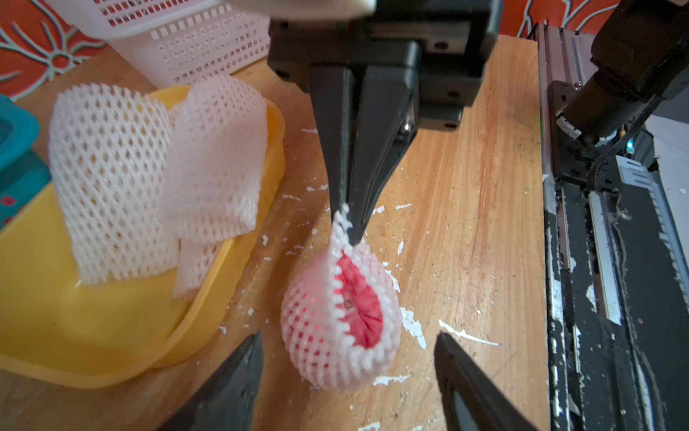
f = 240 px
### Is the gap between the fingertips and the yellow tray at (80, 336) smaller than 19 cm? Format: JSON
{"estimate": false}

